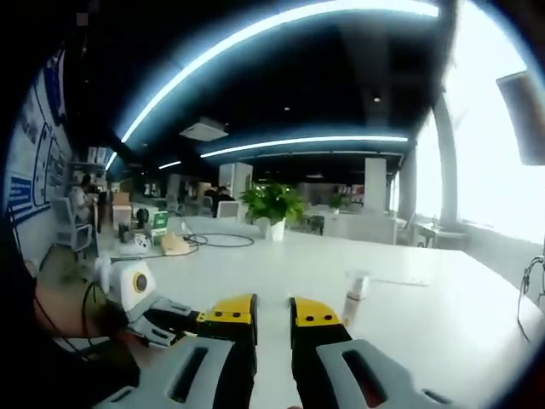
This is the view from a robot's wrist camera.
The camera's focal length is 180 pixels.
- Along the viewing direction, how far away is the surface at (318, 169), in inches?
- Around 196.6 in
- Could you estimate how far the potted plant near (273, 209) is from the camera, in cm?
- Around 91.8 cm
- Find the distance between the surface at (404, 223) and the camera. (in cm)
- Around 238.8 cm
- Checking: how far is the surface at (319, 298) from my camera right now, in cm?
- Around 39.4 cm
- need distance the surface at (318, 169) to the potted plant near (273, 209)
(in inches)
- Around 172.4 in
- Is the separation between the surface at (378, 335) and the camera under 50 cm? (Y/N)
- Y
